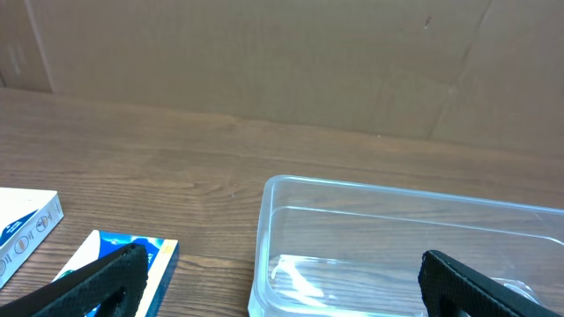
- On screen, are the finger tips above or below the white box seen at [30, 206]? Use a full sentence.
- The finger tips appear below the white box seen at [30, 206] in the 2D image.
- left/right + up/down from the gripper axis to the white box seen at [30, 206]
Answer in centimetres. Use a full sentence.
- Aligning the claw with the white box seen at [30, 206] in the gripper's frame takes 24.1 cm left and 8.8 cm down.
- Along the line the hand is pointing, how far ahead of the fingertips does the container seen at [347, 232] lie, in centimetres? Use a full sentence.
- Along the tool axis, the container seen at [347, 232] sits beyond the tool tip by 16.3 cm.
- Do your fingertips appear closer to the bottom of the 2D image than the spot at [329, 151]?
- Yes.
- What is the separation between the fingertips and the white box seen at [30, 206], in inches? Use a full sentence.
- Distance from the claw tips to the white box seen at [30, 206] is estimated at 11.7 in.
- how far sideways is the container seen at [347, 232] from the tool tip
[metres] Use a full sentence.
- Lining my fingers up with the container seen at [347, 232] takes a sideways move of 0.068 m right.
